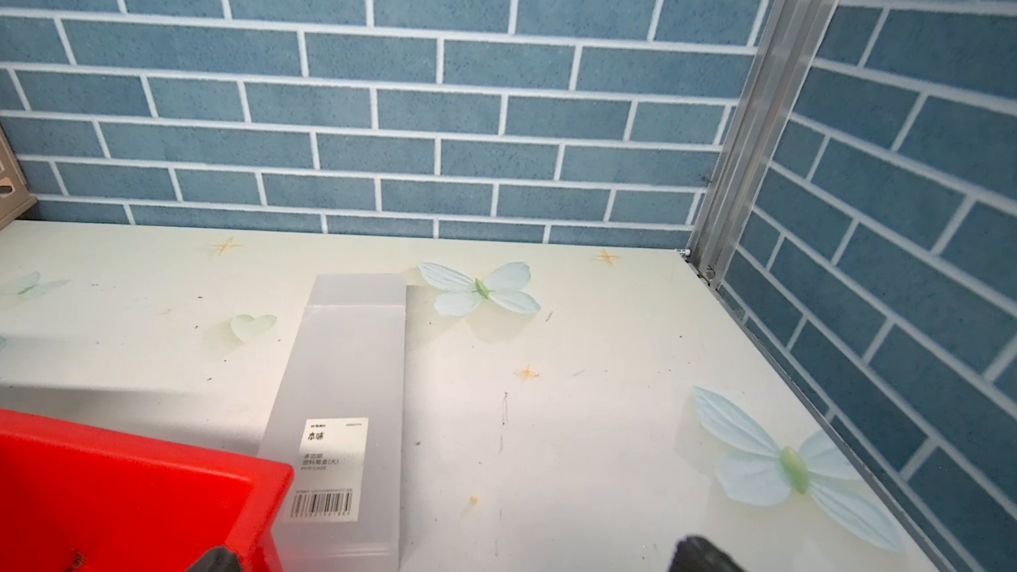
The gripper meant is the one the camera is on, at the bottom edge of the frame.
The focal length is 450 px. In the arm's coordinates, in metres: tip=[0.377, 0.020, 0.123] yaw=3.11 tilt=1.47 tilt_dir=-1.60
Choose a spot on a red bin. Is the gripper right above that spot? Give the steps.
Red bin: pixel (113, 443)
Going straight down, the gripper lands: below the image
Offset right in the image ≈ -0.118 m
Offset up in the image ≈ 0.053 m
Image right, in the arm's axes = (cos(yaw), sin(yaw)) = (cos(3.11), sin(3.11)) = (-1.000, 0.032)
Image up, in the arm's axes = (-sin(yaw), cos(yaw)) = (-0.032, -1.000)
Move = offset right · image right + offset up · image up = -0.118 · (-1.000, 0.032) + 0.053 · (-0.032, -1.000) = (0.116, -0.057) m
Target = tip + move = (0.377, 0.020) + (0.116, -0.057) = (0.493, -0.037) m
Distance to move = √(0.116² + (-0.057)²) = 0.129 m
Lined up (within 0.02 m)? 0.129 ≥ 0.02, so no
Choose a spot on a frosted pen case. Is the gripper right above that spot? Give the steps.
Frosted pen case: pixel (346, 375)
Going straight down, the gripper lands: below the image
Offset right in the image ≈ -0.059 m
Offset up in the image ≈ 0.156 m
Image right, in the arm's axes = (cos(yaw), sin(yaw)) = (cos(3.11), sin(3.11)) = (-1.000, 0.032)
Image up, in the arm's axes = (-sin(yaw), cos(yaw)) = (-0.032, -1.000)
Move = offset right · image right + offset up · image up = -0.059 · (-1.000, 0.032) + 0.156 · (-0.032, -1.000) = (0.054, -0.158) m
Target = tip + move = (0.377, 0.020) + (0.054, -0.158) = (0.431, -0.138) m
Distance to move = √(0.054² + (-0.158)²) = 0.167 m
Lined up (within 0.02 m)? 0.167 ≥ 0.02, so no
